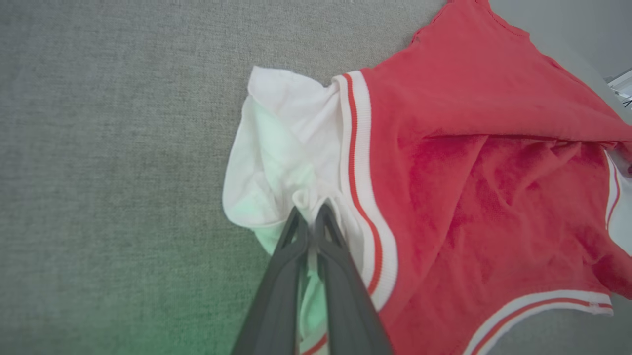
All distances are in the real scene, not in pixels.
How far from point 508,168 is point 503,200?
0.090 feet

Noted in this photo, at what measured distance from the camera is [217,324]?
9.2 cm

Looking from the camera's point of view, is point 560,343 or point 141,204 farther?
point 560,343

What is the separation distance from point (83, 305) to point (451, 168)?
0.18m

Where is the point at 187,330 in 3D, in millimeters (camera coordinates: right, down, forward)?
(-48, 61, 89)

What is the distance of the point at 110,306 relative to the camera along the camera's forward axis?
8.4cm

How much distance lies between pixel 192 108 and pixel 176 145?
1.9cm

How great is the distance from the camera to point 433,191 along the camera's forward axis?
0.13 meters

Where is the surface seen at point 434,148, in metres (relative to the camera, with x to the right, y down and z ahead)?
(0.068, -0.013, 0.139)

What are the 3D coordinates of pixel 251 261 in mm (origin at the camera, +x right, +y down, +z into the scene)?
(-27, 38, 101)

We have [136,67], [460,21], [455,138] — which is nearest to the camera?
[136,67]

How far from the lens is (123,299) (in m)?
0.09

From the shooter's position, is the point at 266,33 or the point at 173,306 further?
the point at 266,33

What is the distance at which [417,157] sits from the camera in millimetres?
134

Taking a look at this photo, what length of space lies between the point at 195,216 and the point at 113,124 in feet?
0.17

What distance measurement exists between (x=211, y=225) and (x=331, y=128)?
0.235 feet

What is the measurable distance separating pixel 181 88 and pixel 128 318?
9.8cm

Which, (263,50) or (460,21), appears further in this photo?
(460,21)

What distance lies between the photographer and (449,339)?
4.47 inches

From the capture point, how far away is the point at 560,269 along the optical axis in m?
0.15

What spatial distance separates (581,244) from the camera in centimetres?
15.9

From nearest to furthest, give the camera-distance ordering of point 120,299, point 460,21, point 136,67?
point 120,299 < point 136,67 < point 460,21

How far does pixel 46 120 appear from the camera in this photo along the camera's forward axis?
0.306 ft
